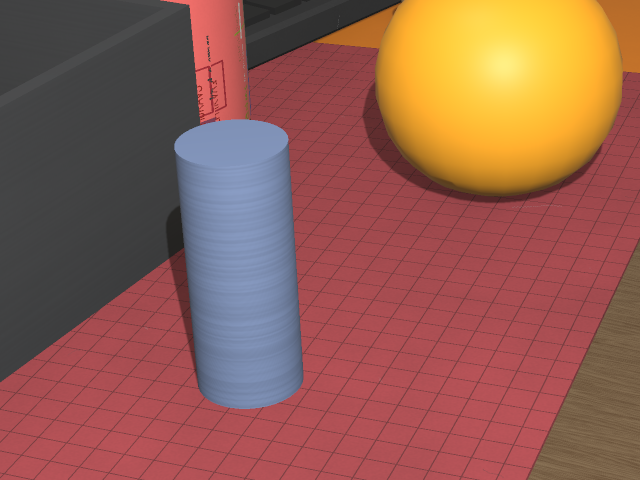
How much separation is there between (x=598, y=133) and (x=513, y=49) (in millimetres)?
43

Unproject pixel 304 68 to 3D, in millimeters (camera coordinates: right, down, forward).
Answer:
(-6, -67, 638)

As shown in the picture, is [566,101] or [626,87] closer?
[566,101]

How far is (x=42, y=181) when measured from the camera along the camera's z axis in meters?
0.44

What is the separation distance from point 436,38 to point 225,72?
0.308 feet

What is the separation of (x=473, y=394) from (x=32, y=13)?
19.2 cm

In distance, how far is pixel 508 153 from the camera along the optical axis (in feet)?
1.62

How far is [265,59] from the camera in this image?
64.2 cm

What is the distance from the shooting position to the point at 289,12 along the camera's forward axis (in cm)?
65.5

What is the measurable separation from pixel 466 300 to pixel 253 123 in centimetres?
9.3

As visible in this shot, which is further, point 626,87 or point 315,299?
point 626,87

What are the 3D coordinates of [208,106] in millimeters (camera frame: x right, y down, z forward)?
(-38, -46, 555)

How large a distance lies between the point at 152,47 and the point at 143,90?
1.3 cm

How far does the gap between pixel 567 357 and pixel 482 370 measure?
0.94 inches

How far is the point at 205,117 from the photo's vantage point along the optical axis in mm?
555

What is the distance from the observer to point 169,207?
497 millimetres

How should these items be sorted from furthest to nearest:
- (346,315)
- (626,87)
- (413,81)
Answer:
(626,87), (413,81), (346,315)

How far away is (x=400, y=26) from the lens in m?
0.51

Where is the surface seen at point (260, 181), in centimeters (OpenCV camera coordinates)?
(-1.5, -1.4, 39.7)

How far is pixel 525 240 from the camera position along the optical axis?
1.644ft

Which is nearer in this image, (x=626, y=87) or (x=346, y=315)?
(x=346, y=315)

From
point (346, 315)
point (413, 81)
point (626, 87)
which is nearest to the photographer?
point (346, 315)

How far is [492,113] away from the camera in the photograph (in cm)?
48.6
